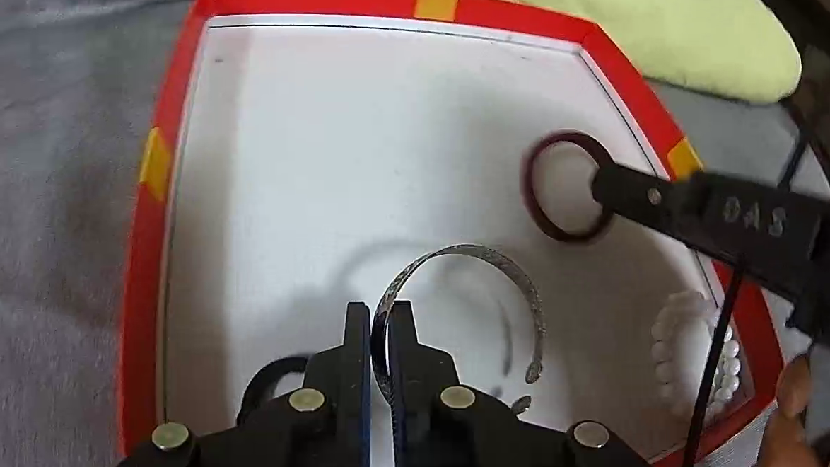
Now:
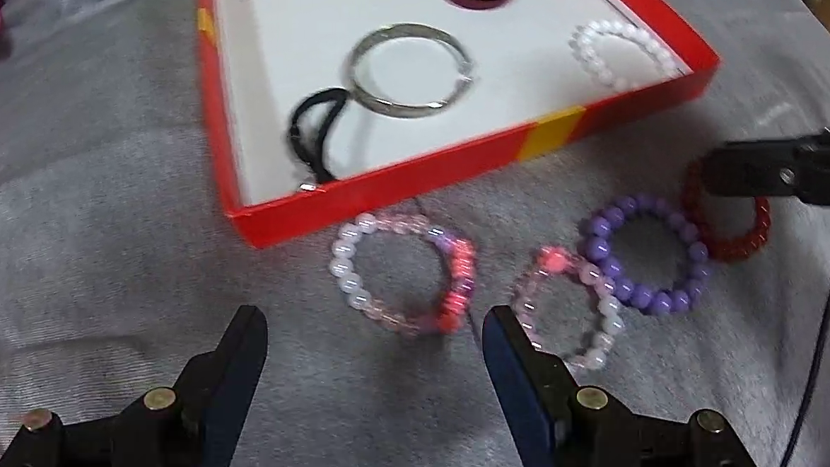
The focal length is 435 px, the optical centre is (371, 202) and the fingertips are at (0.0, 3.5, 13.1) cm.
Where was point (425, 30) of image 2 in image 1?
[501, 259]
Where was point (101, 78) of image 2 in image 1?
[17, 158]
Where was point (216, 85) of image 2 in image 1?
[144, 276]
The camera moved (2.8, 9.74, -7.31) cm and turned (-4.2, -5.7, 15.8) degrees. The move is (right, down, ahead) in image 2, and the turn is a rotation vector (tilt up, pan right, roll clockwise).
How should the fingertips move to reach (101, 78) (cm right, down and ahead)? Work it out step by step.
Match in image 1: (17, 158)
Lens distortion: too large to triangulate
Depth ≈ 25.2 cm
Right of the camera ≈ -18.8 cm
Down from the camera ≈ -8.7 cm
Offset = (right, down, depth) − fingertips = (-18.8, -8.7, 25.2) − (0.0, 3.5, 13.1) = (-18.8, -12.2, 12.1) cm
Is that point where the fingertips would close? no
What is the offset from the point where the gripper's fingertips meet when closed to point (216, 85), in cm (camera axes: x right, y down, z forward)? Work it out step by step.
Match in image 1: (144, 276)
Lens distortion: too large to triangulate
Depth ≈ 20.7 cm
Right of the camera ≈ -7.9 cm
Down from the camera ≈ -6.0 cm
Offset = (right, down, depth) − fingertips = (-7.9, -6.0, 20.7) − (0.0, 3.5, 13.1) = (-7.9, -9.5, 7.6) cm
Is that point where the fingertips would close? no
